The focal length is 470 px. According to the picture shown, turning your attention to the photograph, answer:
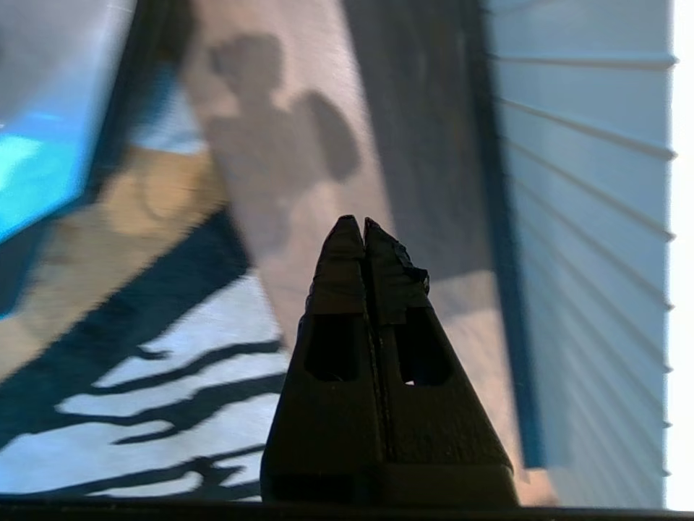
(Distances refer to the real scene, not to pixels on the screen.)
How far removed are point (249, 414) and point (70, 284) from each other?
30.7 centimetres

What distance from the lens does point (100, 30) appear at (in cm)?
25.1

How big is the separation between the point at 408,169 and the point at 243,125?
194 millimetres

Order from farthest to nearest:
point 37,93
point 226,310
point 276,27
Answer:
1. point 226,310
2. point 276,27
3. point 37,93

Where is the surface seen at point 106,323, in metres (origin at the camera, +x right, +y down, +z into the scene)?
(-0.328, 0.086, 0.613)

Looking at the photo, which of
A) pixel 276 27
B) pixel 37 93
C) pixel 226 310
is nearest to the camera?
pixel 37 93

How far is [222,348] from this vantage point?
0.63m

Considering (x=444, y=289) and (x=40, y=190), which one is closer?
(x=40, y=190)

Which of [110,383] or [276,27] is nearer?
[276,27]

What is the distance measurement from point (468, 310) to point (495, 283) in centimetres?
4.9

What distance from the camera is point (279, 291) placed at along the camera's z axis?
602 millimetres

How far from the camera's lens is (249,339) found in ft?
2.06

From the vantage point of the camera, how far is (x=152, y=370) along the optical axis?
0.64 meters

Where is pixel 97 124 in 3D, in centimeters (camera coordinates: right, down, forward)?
(-15.6, -8.4, 28.0)

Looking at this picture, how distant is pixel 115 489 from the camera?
0.73 meters

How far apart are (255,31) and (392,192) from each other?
23.0 cm

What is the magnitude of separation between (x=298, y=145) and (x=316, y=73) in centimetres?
8.0

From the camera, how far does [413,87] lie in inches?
19.94

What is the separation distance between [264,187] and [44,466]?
0.60m

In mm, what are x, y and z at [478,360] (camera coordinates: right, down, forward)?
(180, 139, 655)

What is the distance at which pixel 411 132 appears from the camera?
52.6cm

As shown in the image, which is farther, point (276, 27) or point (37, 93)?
point (276, 27)

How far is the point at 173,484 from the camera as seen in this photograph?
0.73 meters
